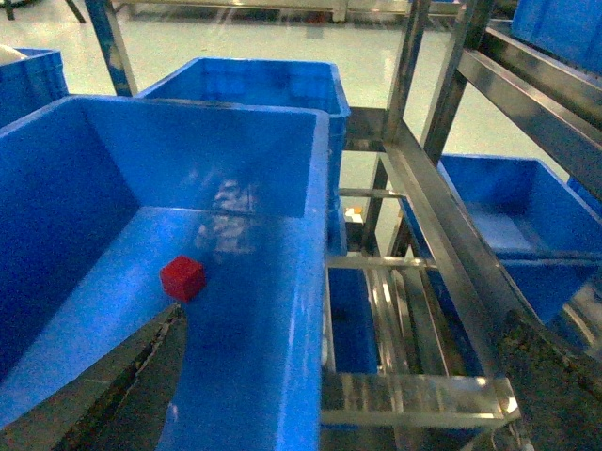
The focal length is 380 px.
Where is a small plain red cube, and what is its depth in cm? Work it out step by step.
Location: (182, 276)
Edges: (167, 293), (198, 262)
Apparent size = √((198 - 167)² + (293 - 262)²) = 44 px
Actual size ≈ 5.3 cm
Depth = focal length · actual size / apparent size = 380 · 5.3 / 44 = 45.8 cm
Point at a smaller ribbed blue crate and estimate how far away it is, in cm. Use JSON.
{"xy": [32, 82], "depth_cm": 78.3}
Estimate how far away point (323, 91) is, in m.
0.903
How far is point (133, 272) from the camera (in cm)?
47.9
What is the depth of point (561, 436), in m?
0.078
